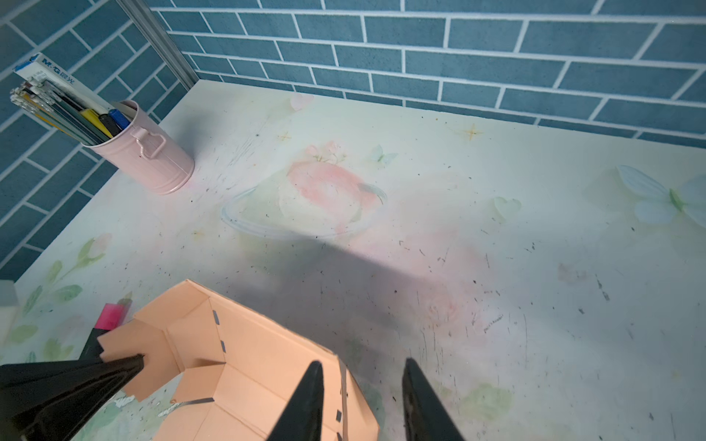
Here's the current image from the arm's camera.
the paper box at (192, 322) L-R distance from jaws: Left by 15.6 cm
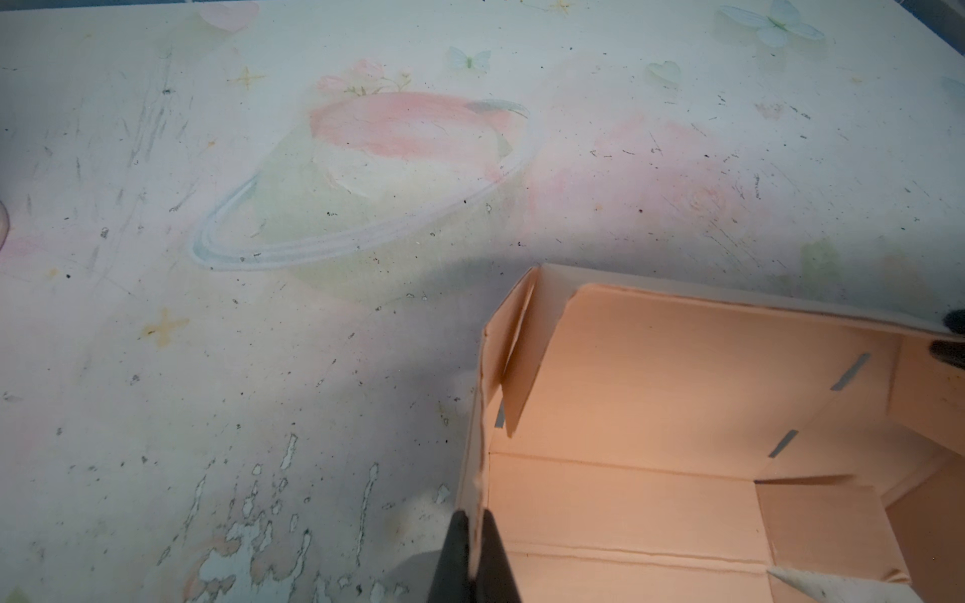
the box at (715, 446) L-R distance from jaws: Right by 11.9 cm
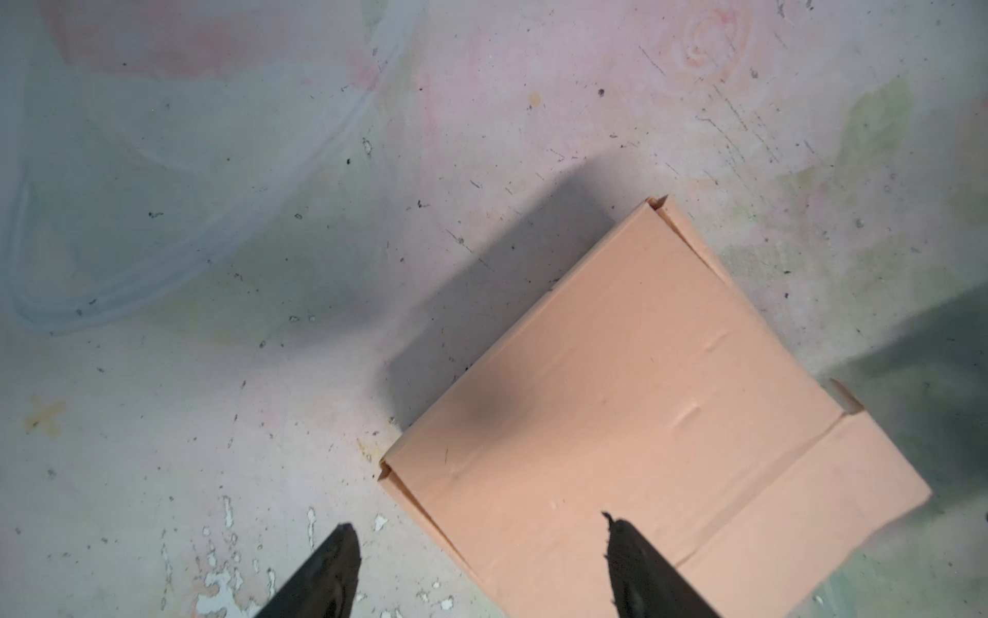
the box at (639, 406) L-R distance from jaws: Right by 5.9 cm
